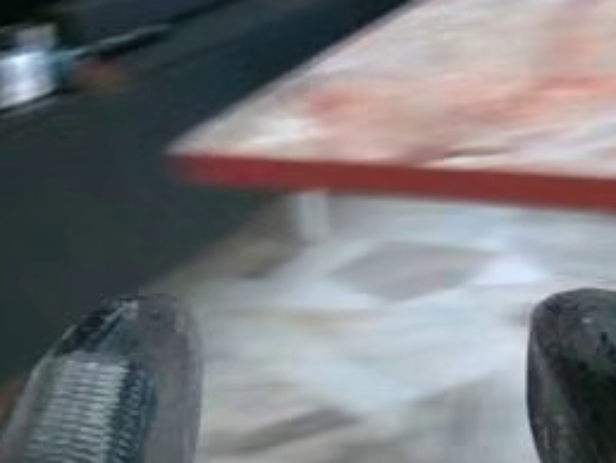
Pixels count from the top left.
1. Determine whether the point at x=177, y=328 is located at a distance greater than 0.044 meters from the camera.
Yes.
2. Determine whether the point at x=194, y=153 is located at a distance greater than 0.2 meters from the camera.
Yes.
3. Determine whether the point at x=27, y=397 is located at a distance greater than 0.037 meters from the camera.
Yes.
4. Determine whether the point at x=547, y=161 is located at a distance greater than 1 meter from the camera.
No.
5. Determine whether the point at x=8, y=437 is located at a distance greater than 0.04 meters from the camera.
Yes.
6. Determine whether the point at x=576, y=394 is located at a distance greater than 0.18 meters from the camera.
No.
